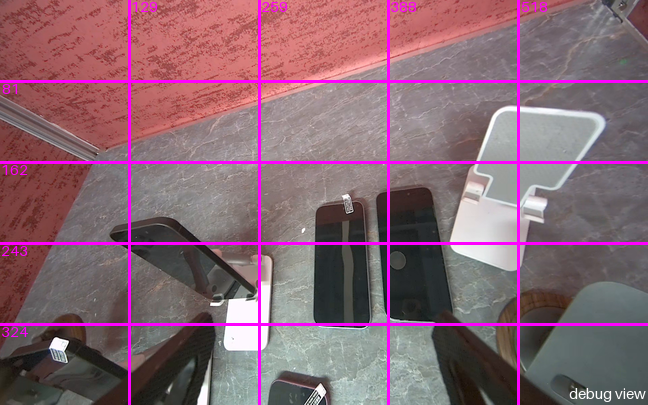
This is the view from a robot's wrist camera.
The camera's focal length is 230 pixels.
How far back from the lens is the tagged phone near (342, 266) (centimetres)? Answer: Roughly 29.0 centimeters.
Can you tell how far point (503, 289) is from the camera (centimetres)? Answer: Roughly 23.4 centimeters.
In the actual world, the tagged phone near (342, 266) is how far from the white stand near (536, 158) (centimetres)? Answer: Roughly 21.5 centimeters.
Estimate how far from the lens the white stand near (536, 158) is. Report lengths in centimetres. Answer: Roughly 19.2 centimeters.
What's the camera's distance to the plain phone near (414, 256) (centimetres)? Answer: Roughly 26.6 centimeters.
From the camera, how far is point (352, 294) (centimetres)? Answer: Roughly 27.3 centimeters.
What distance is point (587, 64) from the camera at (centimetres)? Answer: Roughly 29.4 centimeters.
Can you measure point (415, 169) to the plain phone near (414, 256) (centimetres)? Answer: Roughly 11.6 centimeters.
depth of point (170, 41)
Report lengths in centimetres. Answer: Roughly 41.2 centimeters.
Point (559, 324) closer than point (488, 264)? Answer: Yes.
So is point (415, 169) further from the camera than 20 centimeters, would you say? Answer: Yes.
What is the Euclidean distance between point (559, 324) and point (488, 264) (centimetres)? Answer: Roughly 8.8 centimeters.
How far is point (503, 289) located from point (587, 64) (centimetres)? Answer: Roughly 30.1 centimeters.
